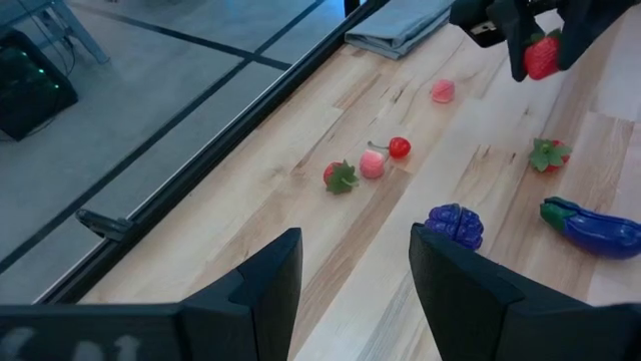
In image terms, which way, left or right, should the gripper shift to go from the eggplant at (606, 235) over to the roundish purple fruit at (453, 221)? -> Left
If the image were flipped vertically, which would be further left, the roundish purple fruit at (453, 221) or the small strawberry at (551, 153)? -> The roundish purple fruit
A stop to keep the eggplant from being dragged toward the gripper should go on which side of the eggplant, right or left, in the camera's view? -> Left
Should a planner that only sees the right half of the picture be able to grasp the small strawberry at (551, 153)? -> Yes
